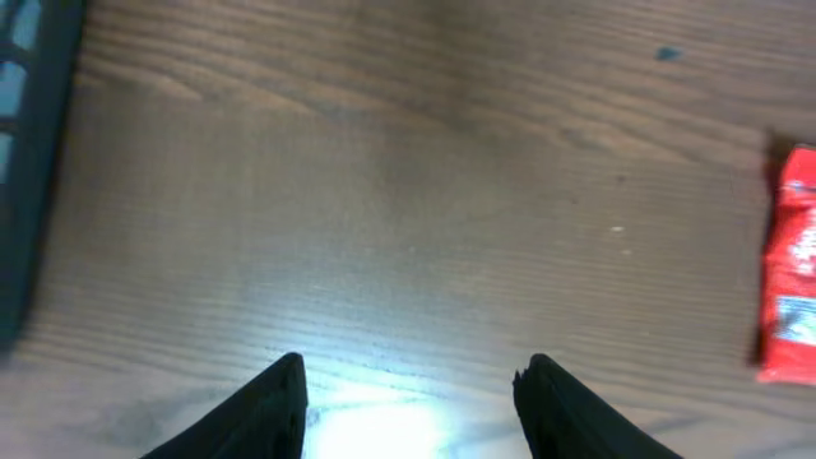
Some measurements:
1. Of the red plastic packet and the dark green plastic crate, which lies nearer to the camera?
The dark green plastic crate.
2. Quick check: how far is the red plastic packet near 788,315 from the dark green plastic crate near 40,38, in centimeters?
About 50.0 cm.
